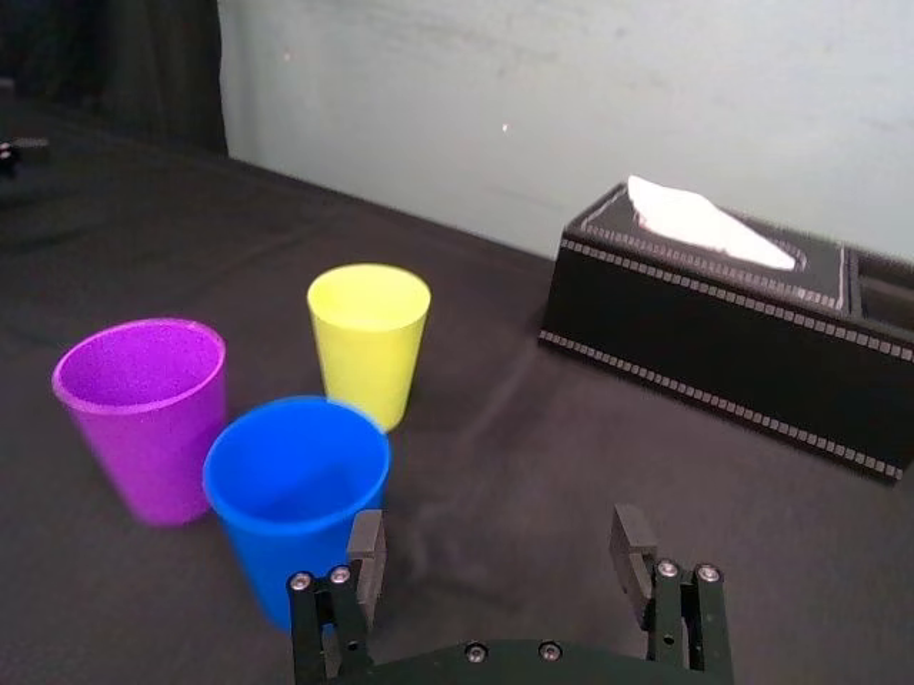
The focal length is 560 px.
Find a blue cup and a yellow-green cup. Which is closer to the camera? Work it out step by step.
Blue cup: at (300, 464), depth ≈ 24.0 cm
Yellow-green cup: at (369, 307), depth ≈ 33.3 cm
Compare the depths: 24.0 < 33.3
Closer to the camera: blue cup
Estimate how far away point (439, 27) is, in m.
0.758
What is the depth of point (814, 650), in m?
0.247
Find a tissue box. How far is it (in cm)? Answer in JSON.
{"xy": [801, 353], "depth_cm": 32.6}
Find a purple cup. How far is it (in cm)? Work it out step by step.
Pixel: (140, 386)
Edge pixels: (138, 321), (138, 518)
Span in the image = 518 - 321 = 197 px
Actual span ≈ 9.2 cm
Distance = focal length · actual span / span in the image = 560 · 9.2 / 197 = 26.2 cm
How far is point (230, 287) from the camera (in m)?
0.445
